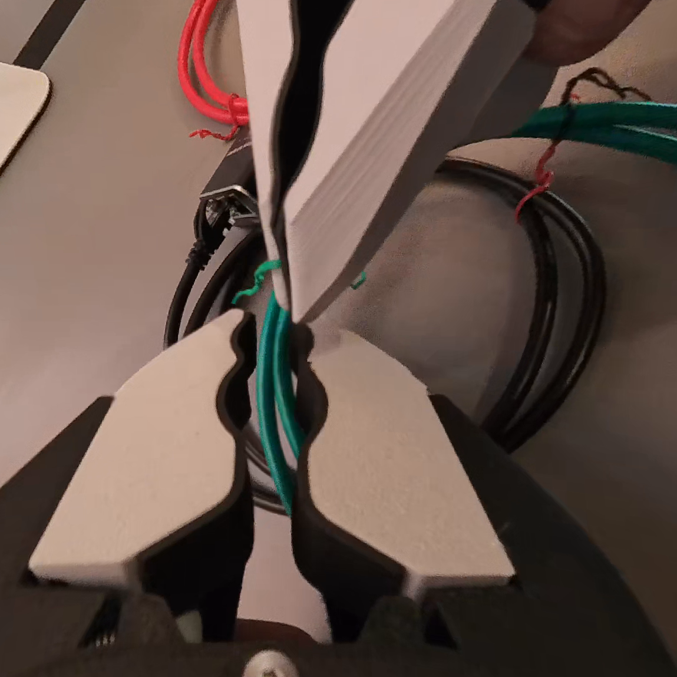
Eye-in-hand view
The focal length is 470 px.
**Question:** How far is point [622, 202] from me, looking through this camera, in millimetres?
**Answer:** 168 mm.

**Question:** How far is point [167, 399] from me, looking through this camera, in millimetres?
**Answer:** 88 mm.

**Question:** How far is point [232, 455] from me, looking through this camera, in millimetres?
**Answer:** 78 mm.

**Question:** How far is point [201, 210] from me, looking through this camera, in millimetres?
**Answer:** 192 mm.

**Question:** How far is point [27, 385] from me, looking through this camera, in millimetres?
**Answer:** 227 mm.

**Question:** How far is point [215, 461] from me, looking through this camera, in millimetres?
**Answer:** 76 mm.

